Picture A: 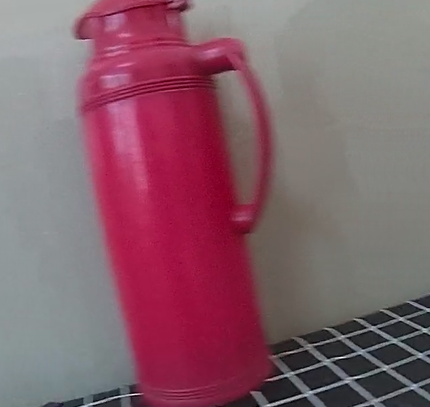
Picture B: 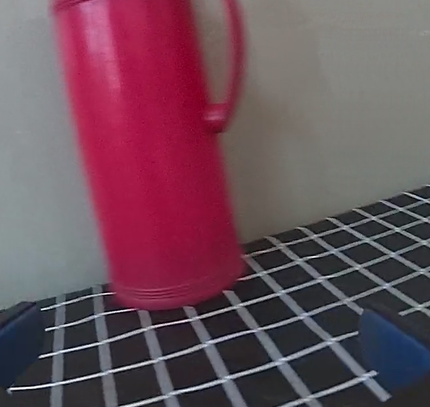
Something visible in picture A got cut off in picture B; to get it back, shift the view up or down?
up
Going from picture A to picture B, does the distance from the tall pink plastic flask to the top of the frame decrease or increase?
decrease
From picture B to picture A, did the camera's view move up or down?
up
